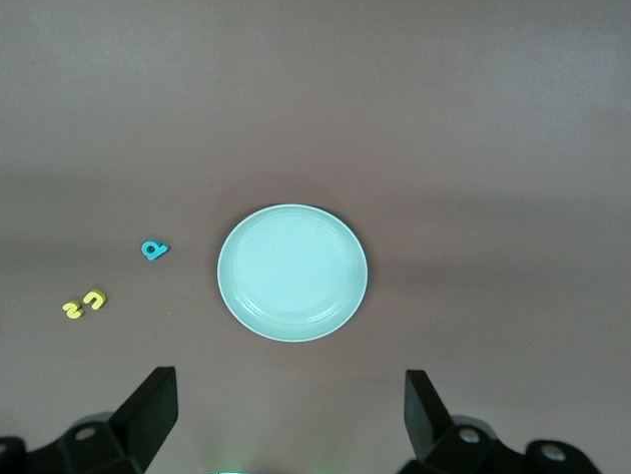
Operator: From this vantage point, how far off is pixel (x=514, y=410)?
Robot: 60.7 centimetres.
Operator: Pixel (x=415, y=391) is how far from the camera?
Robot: 13.0 centimetres.
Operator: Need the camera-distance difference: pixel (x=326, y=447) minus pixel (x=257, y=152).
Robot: 14.6 centimetres.
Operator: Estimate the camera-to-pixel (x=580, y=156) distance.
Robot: 49.0 centimetres.
